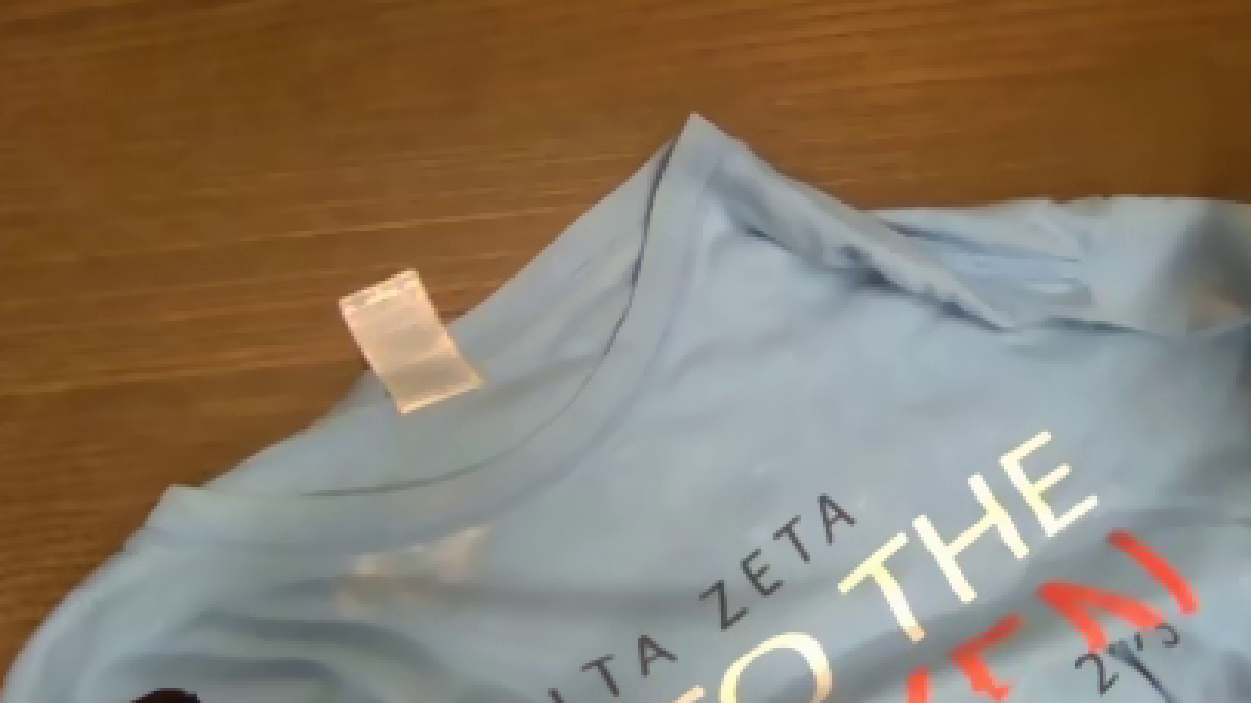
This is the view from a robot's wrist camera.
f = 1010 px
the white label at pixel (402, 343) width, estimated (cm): 2.6
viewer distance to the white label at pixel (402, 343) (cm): 32.3
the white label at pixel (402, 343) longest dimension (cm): 4.5
